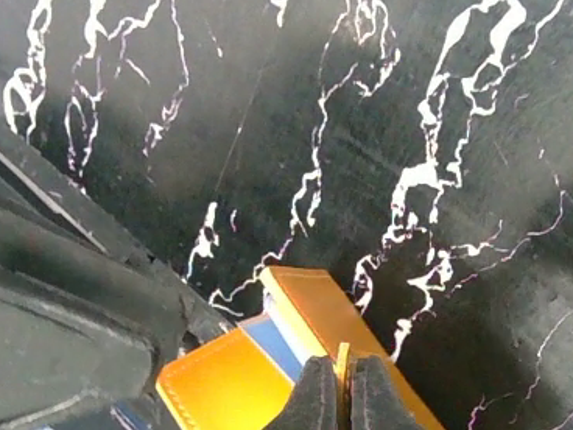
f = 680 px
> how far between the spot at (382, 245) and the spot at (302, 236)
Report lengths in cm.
Looks like 3.6 cm.
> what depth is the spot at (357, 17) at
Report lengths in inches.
9.3 in, roughly.
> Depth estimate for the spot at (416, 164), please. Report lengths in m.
The camera is 0.233 m from the spot at (416, 164).
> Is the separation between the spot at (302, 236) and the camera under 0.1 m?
Nope.
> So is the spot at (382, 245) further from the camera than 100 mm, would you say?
Yep.
